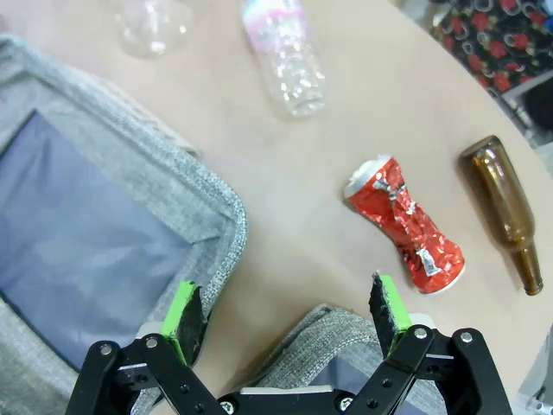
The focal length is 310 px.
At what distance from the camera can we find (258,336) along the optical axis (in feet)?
0.84

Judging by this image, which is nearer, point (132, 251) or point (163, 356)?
point (163, 356)

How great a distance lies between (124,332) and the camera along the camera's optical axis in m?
0.23

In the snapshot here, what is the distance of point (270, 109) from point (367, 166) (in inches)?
4.00

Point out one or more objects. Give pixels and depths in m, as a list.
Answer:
- pink label (273, 24): 0.241 m
- crushed shiny red can (405, 225): 0.238 m

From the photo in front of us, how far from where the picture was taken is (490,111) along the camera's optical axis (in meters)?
0.32

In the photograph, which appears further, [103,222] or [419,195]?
[419,195]

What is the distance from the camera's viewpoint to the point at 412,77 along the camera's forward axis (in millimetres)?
303

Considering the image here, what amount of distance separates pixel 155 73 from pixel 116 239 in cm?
15.8

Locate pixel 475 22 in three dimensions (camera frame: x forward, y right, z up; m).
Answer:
(0.610, 0.530, 0.513)

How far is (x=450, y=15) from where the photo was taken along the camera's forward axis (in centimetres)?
67.4

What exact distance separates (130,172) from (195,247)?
8.4 centimetres

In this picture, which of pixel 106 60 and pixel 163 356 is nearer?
pixel 163 356

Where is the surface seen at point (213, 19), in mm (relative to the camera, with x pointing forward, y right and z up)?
(278, -65, 201)

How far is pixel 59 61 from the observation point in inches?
9.88

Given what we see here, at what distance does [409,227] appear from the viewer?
0.24 metres

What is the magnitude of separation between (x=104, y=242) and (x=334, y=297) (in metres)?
0.20

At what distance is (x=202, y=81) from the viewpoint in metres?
0.27
